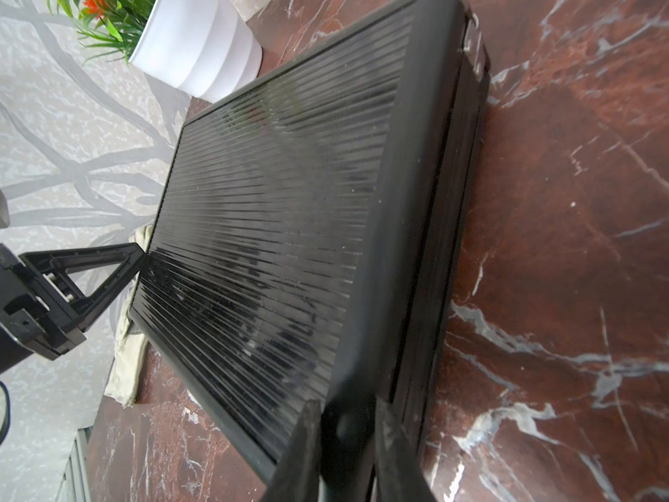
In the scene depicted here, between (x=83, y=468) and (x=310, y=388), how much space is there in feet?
2.06

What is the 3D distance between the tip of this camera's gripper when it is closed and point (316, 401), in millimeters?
18

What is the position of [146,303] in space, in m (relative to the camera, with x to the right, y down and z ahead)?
(-0.160, 0.042, 0.248)

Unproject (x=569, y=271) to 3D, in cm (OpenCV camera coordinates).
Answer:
(9.8, 0.8, 11.3)

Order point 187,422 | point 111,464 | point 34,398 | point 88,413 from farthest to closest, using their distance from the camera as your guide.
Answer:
point 88,413 → point 34,398 → point 111,464 → point 187,422

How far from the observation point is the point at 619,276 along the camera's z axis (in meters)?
0.10

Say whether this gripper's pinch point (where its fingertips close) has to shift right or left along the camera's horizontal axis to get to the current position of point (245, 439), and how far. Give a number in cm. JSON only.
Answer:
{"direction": "left", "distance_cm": 4.2}

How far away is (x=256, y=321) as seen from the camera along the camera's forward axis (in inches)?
5.41

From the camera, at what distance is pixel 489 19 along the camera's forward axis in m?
0.16

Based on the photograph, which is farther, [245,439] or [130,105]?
[130,105]

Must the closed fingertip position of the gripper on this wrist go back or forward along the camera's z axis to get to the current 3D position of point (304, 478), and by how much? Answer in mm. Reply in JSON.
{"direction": "back", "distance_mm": 35}

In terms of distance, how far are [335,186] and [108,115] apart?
0.62 metres

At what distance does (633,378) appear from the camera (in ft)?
0.31

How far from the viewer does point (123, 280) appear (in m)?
0.27

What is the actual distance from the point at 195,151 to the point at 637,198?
292 mm

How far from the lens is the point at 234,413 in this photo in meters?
0.13

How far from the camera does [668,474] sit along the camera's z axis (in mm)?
85

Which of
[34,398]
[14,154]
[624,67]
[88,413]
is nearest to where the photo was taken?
[624,67]

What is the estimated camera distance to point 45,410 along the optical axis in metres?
0.52

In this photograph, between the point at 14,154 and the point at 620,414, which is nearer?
the point at 620,414

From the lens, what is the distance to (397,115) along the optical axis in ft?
0.33

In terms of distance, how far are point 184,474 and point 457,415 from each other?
27.8 centimetres

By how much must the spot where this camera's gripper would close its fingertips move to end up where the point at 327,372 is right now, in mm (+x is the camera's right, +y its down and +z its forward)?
(-7, -11, 6)

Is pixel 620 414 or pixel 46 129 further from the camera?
pixel 46 129

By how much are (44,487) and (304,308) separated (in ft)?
2.49

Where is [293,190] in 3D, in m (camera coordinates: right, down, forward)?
(-0.021, -0.029, 0.144)

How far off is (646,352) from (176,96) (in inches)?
29.81
